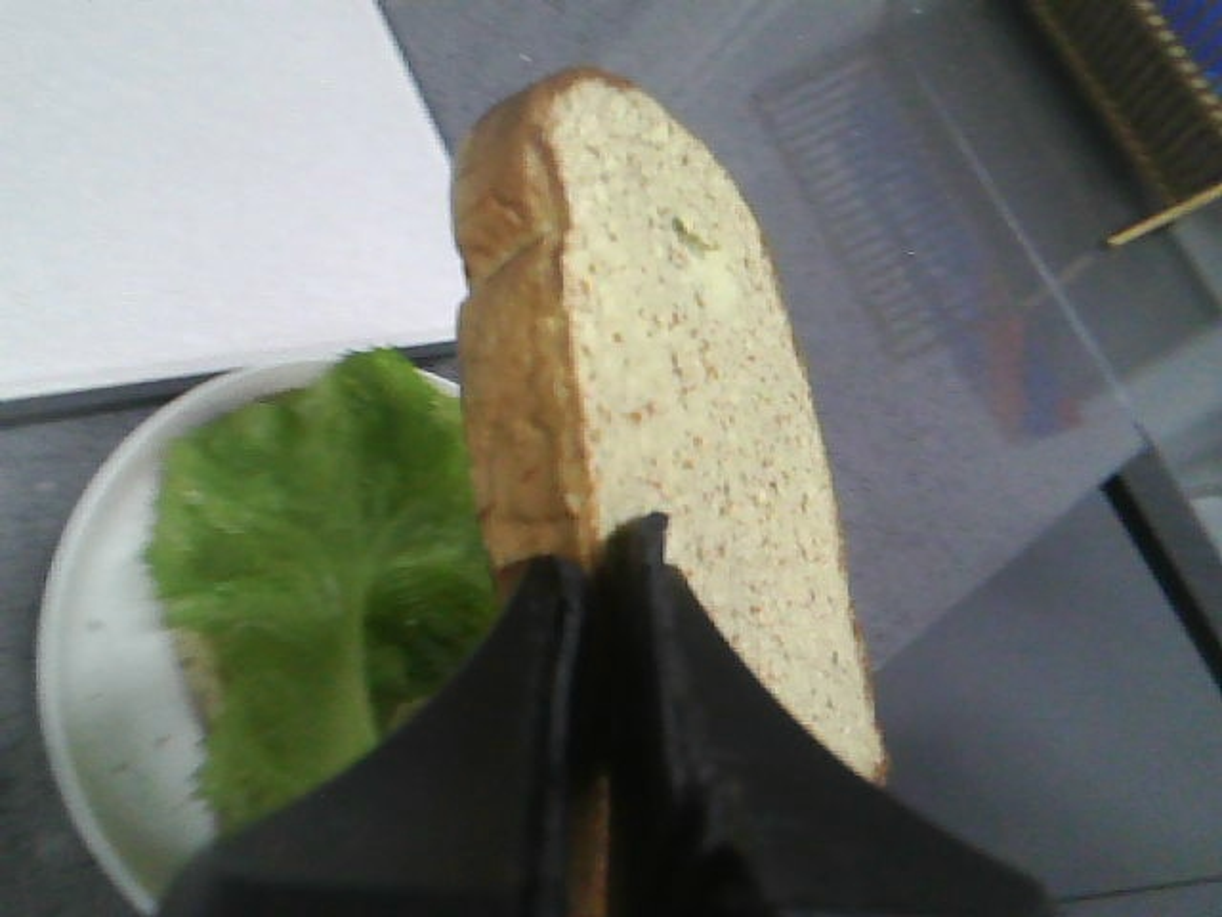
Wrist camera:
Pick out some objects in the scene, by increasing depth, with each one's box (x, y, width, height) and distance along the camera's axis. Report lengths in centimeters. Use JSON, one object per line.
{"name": "white plate", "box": [36, 361, 292, 552], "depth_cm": 23.3}
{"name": "green lettuce leaf", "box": [147, 350, 348, 481], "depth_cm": 25.3}
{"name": "white cutting board", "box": [0, 0, 464, 399], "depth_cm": 32.3}

